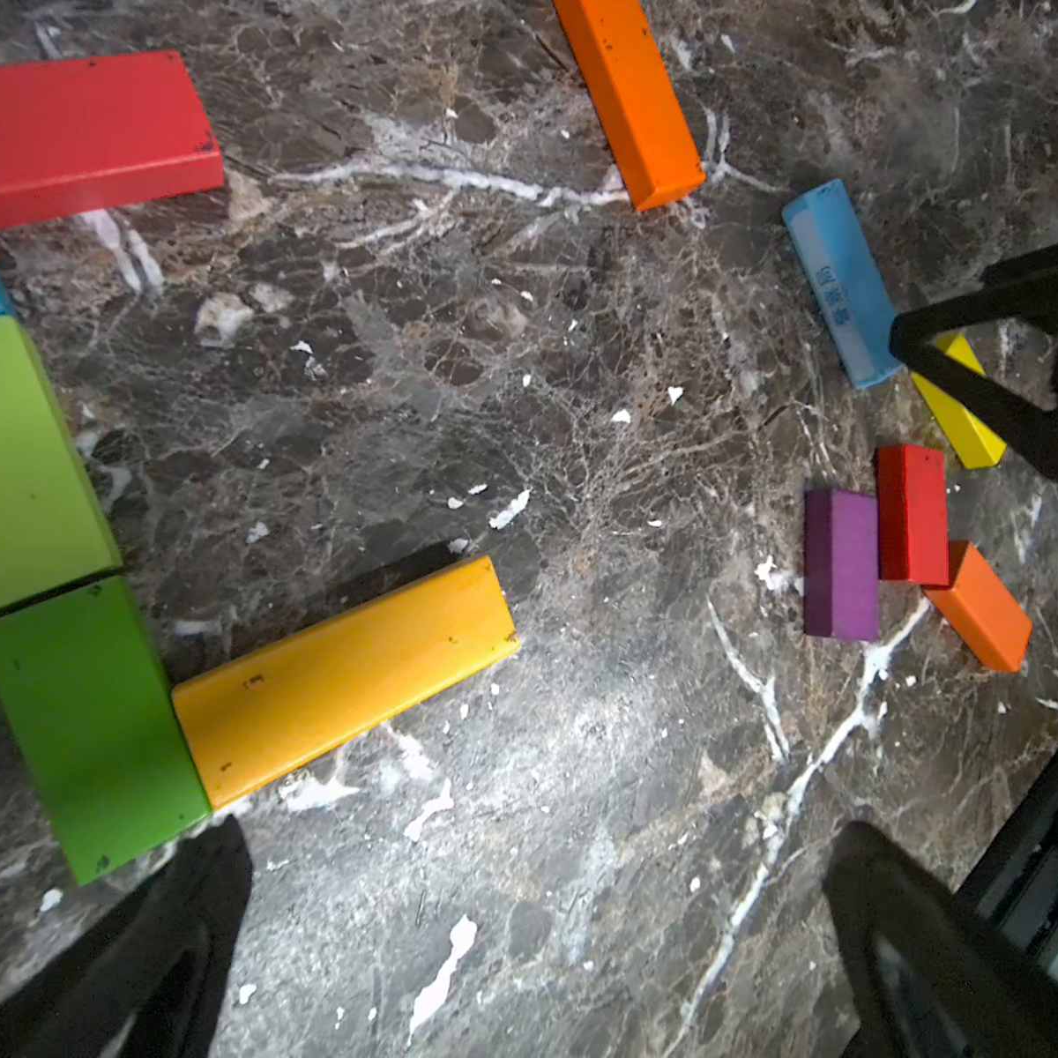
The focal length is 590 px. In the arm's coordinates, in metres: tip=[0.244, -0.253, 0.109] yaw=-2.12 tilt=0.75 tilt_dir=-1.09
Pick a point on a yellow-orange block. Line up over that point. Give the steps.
Yellow-orange block: pixel (315, 689)
Going straight down, the gripper lands at: (394, 738)
Gap right in the image ≈ -0.025 m
Gap up in the image ≈ 0.016 m
Image right, in the arm's axes = (cos(yaw), sin(yaw)) = (cos(-2.12), sin(-2.12)) = (-0.522, -0.853)
Image up, in the arm's axes = (-sin(yaw), cos(yaw)) = (0.853, -0.522)
Move = gap right · image right + gap up · image up = -0.025 · (-0.522, -0.853) + 0.016 · (0.853, -0.522) = (0.027, 0.013) m
Target = tip + move = (0.244, -0.253) + (0.027, 0.013) = (0.271, -0.240) m
Length of the move = √(0.027² + 0.013²) = 0.030 m
Lined up before moving (within 0.02 m)? 0.030 ≥ 0.02, so no
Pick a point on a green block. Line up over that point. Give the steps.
Green block: pixel (68, 651)
Going straight down, the gripper lands at: (394, 738)
Gap right in the image ≈ -0.080 m
Gap up in the image ≈ 0.027 m
Image right, in the arm's axes = (cos(yaw), sin(yaw)) = (cos(-2.12), sin(-2.12)) = (-0.522, -0.853)
Image up, in the arm's axes = (-sin(yaw), cos(yaw)) = (0.853, -0.522)
Move = gap right · image right + gap up · image up = -0.080 · (-0.522, -0.853) + 0.027 · (0.853, -0.522) = (0.065, 0.054) m
Target = tip + move = (0.244, -0.253) + (0.065, 0.054) = (0.309, -0.199) m
Length of the move = √(0.065² + 0.054²) = 0.085 m
Lined up before moving (within 0.02 m)? 0.085 ≥ 0.02, so no
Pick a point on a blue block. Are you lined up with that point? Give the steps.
Blue block: pixel (826, 233)
Going straight down, the gripper lands at: (394, 738)
Gap right in the image ≈ 0.183 m
Gap up in the image ≈ 0.189 m
Image right, in the arm's axes = (cos(yaw), sin(yaw)) = (cos(-2.12), sin(-2.12)) = (-0.522, -0.853)
Image up, in the arm's axes = (-sin(yaw), cos(yaw)) = (0.853, -0.522)
Move = gap right · image right + gap up · image up = 0.183 · (-0.522, -0.853) + 0.189 · (0.853, -0.522) = (0.066, -0.255) m
Target = tip + move = (0.244, -0.253) + (0.066, -0.255) = (0.310, -0.508) m
Length of the move = √(0.066² + (-0.255)²) = 0.263 m
Lined up (within 0.02 m)? 0.263 ≥ 0.02, so no
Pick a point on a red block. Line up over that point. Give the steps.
Red block: pixel (62, 137)
Going straight down, the gripper lands at: (394, 738)
Gap right in the image ≈ -0.091 m
Gap up in the image ≈ 0.145 m
Image right, in the arm's axes = (cos(yaw), sin(yaw)) = (cos(-2.12), sin(-2.12)) = (-0.522, -0.853)
Image up, in the arm's axes = (-sin(yaw), cos(yaw)) = (0.853, -0.522)
Move = gap right · image right + gap up · image up = -0.091 · (-0.522, -0.853) + 0.145 · (0.853, -0.522) = (0.171, 0.002) m
Target = tip + move = (0.244, -0.253) + (0.171, 0.002) = (0.415, -0.251) m
Length of the move = √(0.171² + 0.002²) = 0.171 m
Lined up before moving (within 0.02 m)? 0.171 ≥ 0.02, so no
